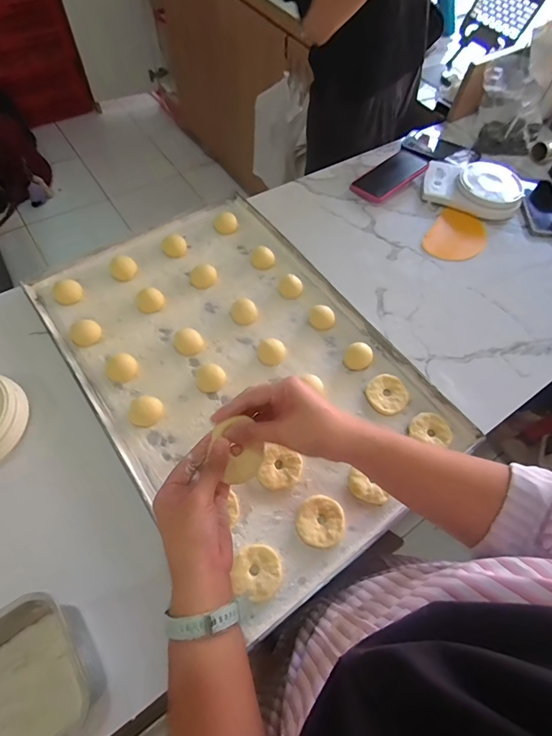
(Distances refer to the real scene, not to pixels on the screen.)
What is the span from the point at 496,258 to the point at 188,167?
1835 mm

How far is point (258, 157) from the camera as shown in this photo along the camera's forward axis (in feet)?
5.360

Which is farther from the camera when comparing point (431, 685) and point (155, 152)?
point (155, 152)

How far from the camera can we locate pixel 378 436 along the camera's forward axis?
0.341m

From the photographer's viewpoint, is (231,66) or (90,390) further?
(231,66)

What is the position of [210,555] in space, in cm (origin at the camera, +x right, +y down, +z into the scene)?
(-5.5, 15.9, 32.8)

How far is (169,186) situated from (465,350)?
190.3 cm

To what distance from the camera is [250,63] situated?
1497 mm

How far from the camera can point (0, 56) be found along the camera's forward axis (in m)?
1.858

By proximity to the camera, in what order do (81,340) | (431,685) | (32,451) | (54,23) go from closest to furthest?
(431,685)
(32,451)
(81,340)
(54,23)

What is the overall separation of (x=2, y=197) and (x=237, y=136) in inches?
43.58

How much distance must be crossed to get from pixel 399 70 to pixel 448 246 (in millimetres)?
405

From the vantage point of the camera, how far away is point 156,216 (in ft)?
6.175

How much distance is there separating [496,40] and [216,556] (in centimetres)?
136.7

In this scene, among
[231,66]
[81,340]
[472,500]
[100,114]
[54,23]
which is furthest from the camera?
[100,114]

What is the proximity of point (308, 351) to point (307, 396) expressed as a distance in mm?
257

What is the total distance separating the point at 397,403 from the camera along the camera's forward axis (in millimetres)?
550

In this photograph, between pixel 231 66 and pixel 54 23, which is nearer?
pixel 231 66

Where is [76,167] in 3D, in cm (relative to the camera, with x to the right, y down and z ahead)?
(-103.3, -103.9, 200.7)

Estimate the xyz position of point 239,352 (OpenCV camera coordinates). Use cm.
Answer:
(-5.6, -2.3, 59.1)

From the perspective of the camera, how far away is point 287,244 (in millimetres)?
690

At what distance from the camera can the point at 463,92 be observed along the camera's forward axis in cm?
91.6

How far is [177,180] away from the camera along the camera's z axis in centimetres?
206.0
